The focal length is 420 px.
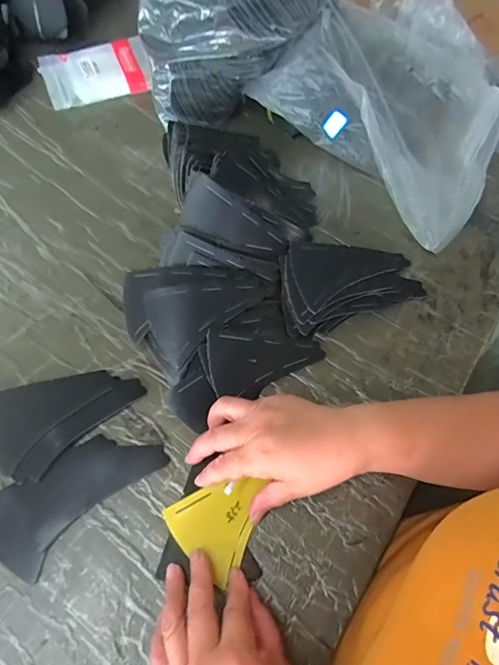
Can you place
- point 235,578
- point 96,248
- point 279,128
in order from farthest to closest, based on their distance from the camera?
point 279,128, point 96,248, point 235,578

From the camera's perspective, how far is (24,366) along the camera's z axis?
427 millimetres

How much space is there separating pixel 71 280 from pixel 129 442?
204mm

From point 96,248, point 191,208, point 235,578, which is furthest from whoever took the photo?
point 96,248

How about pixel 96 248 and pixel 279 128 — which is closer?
pixel 96 248

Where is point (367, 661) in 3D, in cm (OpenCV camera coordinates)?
(7.0, 19.5, 24.8)

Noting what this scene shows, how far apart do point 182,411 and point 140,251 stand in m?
0.213

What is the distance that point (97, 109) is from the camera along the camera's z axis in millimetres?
610

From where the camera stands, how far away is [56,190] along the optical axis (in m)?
0.543

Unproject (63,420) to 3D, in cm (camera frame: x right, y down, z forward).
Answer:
(-17.8, 8.4, 40.1)

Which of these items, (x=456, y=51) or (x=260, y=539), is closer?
(x=260, y=539)

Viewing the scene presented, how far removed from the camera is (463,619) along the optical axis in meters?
0.217

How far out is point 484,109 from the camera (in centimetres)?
51.8

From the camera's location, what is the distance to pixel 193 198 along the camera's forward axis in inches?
17.30

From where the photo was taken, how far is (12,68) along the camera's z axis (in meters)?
0.634

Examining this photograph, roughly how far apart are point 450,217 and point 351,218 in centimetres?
11.5

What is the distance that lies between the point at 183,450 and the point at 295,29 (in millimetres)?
522

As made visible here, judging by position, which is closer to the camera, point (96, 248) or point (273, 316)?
point (273, 316)

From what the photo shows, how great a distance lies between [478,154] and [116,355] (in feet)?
1.607

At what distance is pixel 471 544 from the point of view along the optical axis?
246mm

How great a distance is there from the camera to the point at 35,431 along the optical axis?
1.290ft

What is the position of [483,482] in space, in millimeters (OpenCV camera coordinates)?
(188, 121, 336)

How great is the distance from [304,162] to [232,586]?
20.36 inches
